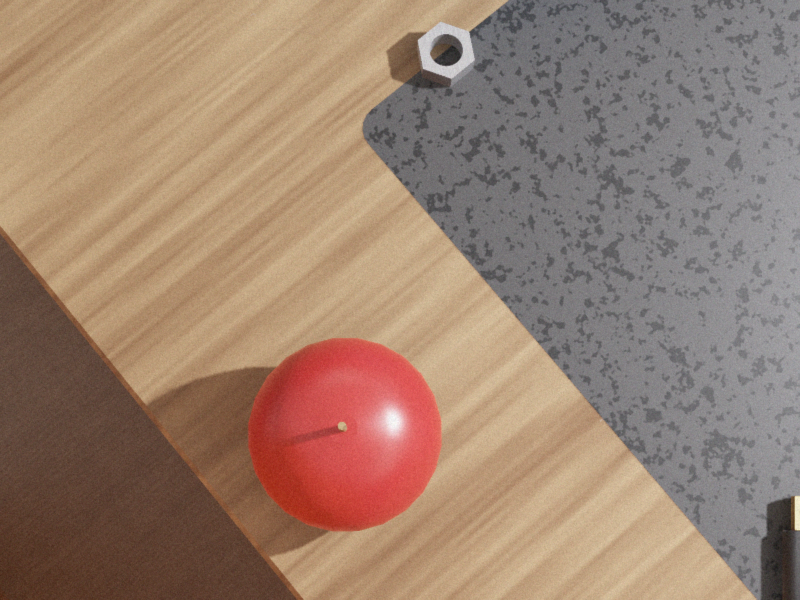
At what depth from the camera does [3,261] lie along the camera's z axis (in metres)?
1.156

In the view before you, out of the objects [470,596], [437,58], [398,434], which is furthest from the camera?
[437,58]

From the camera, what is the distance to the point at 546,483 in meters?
0.485

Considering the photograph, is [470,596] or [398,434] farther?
[470,596]

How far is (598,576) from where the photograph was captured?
0.480 metres

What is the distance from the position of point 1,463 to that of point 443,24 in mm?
756

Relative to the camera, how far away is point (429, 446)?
441 millimetres

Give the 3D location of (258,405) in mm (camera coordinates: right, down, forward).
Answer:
(-46, 35, 445)

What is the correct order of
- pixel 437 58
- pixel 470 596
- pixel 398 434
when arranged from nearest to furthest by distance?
1. pixel 398 434
2. pixel 470 596
3. pixel 437 58

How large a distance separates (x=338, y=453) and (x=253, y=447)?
1.31 inches

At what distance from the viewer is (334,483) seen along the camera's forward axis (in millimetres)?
428

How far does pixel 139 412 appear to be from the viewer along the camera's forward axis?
1.137 meters

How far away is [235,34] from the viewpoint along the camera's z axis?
0.510m

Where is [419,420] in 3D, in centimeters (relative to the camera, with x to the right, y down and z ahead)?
(0.6, 3.9, 43.7)

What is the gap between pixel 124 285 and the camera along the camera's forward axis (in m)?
0.494

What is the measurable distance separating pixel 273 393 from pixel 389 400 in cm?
3.8

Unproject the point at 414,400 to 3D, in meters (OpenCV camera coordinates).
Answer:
(0.005, 0.032, 0.438)

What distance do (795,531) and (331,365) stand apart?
175mm

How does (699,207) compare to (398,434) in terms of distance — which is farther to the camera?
(699,207)

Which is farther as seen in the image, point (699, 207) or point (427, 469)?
point (699, 207)

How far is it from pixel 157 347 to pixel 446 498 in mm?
117

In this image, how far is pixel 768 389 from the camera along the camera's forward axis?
491mm

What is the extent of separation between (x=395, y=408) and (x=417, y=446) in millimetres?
15
